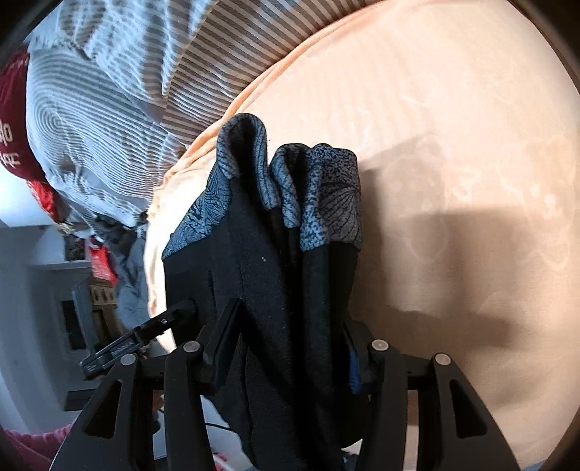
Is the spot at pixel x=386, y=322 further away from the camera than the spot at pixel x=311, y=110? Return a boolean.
false
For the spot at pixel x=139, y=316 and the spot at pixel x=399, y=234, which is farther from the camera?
spot at pixel x=139, y=316
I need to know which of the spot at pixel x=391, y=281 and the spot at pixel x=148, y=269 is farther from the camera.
spot at pixel x=148, y=269
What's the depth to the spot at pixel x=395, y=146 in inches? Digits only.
5.2
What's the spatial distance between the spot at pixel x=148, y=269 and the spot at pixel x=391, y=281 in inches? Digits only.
25.6
